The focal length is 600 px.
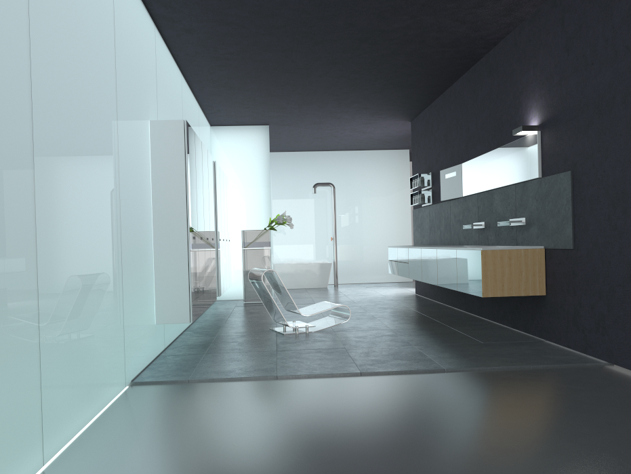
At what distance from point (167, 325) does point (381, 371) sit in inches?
116

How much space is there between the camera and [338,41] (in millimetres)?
7825

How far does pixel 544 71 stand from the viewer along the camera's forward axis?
6.77 metres

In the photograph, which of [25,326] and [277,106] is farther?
[277,106]

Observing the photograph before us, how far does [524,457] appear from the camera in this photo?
3.30 meters

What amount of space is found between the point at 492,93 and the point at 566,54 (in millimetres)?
2111

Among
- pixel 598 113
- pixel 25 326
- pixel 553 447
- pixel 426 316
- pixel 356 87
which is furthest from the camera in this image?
pixel 356 87

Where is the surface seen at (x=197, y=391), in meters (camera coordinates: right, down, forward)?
(-0.99, 1.29, 4.99)

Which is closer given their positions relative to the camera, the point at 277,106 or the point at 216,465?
the point at 216,465

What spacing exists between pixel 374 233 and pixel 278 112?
618 cm

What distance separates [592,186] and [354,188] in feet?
37.3

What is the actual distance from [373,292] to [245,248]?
11.3ft

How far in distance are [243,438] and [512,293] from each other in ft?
13.5

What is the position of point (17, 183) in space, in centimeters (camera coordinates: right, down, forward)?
(-154, -28, 311)

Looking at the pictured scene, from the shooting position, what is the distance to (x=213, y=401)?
4.65 m

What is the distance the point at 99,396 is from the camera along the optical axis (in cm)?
438

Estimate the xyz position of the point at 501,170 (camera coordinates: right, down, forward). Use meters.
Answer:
(2.46, -0.88, 7.98)

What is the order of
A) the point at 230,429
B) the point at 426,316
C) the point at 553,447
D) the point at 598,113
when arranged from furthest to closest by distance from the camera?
the point at 426,316, the point at 598,113, the point at 230,429, the point at 553,447

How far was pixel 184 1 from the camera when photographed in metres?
6.40

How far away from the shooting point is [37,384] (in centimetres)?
327

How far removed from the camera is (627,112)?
522cm

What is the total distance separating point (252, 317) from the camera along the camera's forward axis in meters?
9.83

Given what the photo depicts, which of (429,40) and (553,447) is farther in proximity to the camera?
(429,40)
